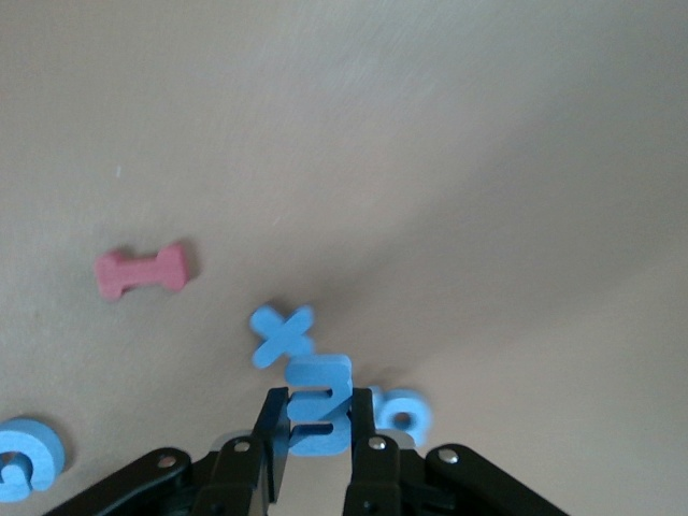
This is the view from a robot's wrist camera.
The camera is 17 cm above the work surface.
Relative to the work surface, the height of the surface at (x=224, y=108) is 0 cm.
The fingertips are 2 cm off the work surface.
